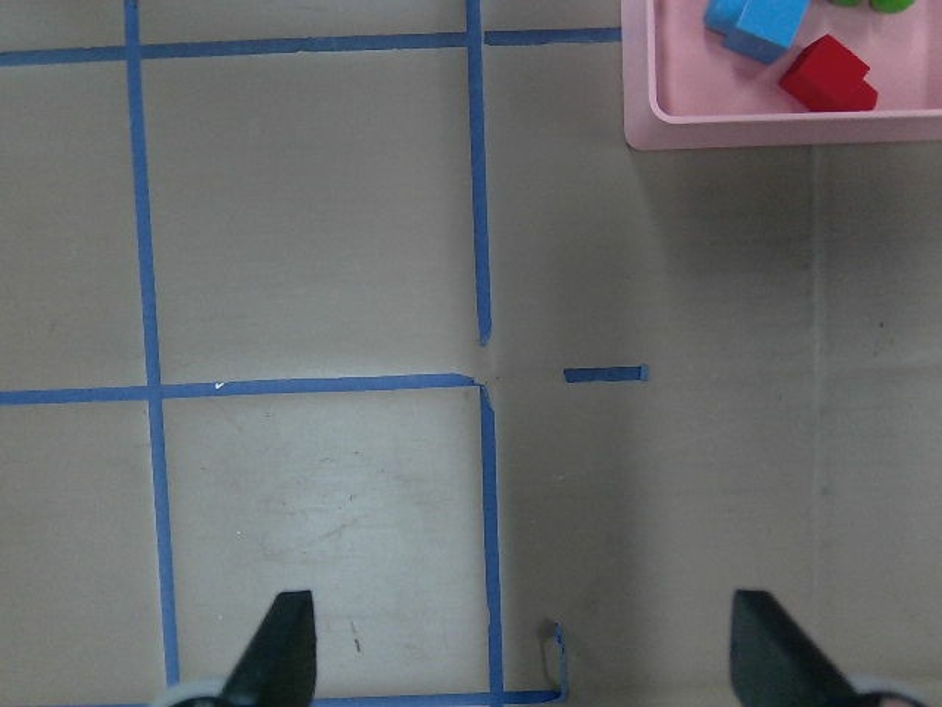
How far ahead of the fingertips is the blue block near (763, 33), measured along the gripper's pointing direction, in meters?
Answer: 0.314 m.
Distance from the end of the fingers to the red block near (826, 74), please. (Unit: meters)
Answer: 0.436 m.
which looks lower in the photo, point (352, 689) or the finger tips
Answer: Point (352, 689).
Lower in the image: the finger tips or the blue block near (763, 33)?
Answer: The finger tips.
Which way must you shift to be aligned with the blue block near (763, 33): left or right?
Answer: Right.
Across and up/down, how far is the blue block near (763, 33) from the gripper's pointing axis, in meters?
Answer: Right 0.173 m, up 0.235 m.
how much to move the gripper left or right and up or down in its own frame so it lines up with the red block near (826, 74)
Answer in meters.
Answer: Right 0.217 m, up 0.209 m.
